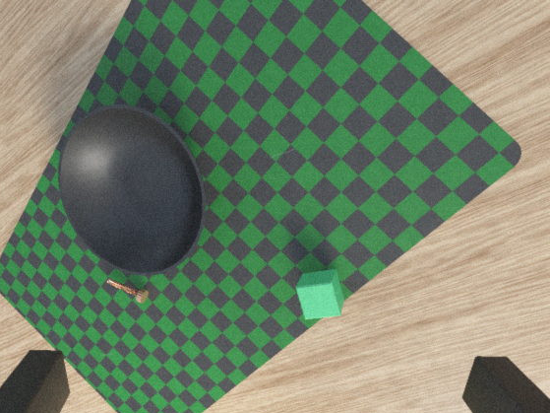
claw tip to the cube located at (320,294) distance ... 9 inches
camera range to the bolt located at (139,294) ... 16 inches
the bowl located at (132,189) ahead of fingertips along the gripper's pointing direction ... 12 inches
